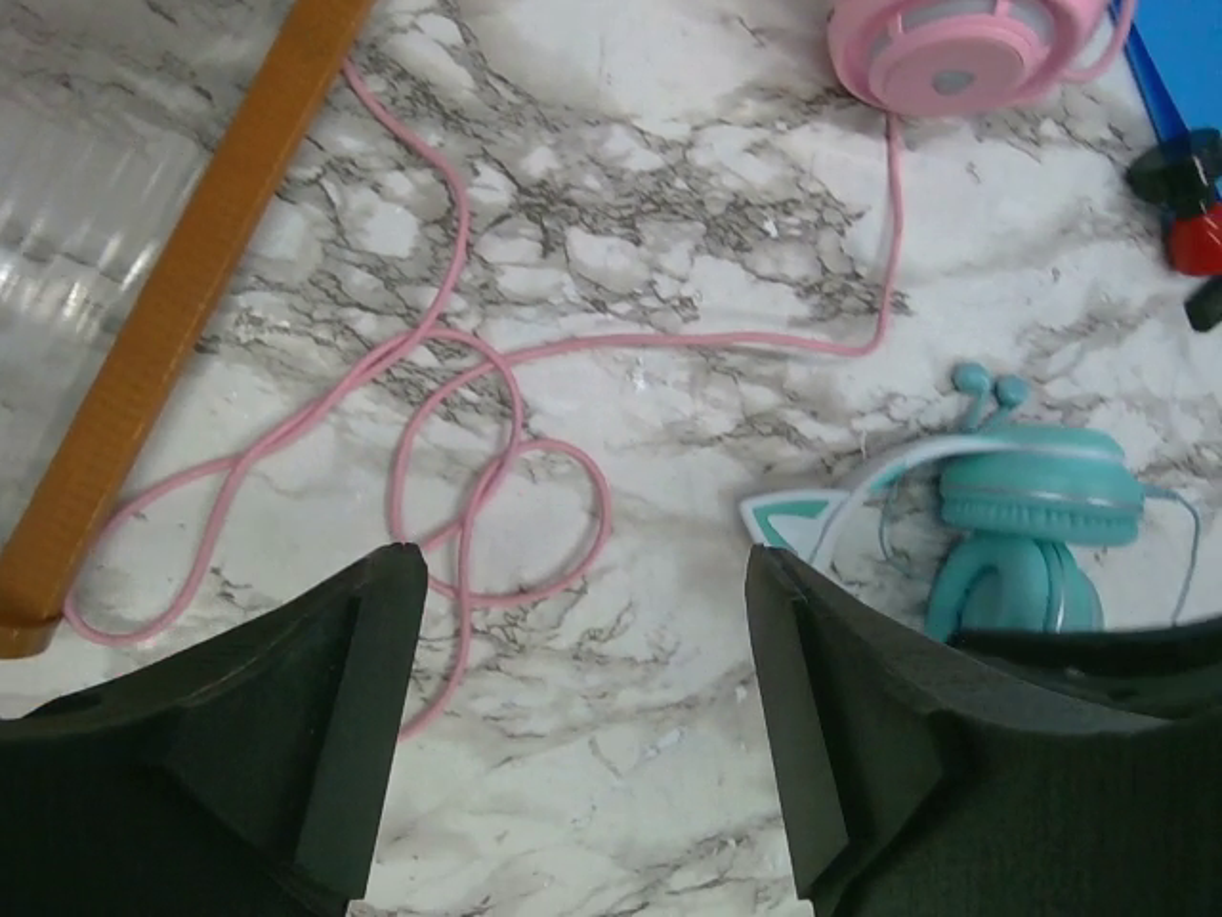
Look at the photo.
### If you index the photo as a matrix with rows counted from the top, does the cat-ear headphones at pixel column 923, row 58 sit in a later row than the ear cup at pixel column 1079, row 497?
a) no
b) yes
a

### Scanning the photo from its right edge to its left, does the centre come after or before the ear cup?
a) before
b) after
b

